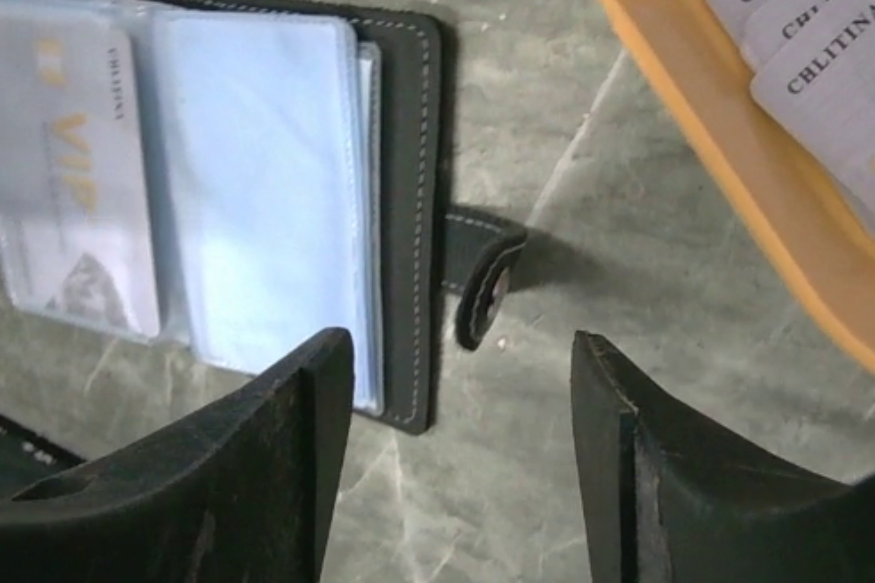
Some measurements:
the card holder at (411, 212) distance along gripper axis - 0.039 m.
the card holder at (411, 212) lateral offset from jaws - Left by 0.012 m.
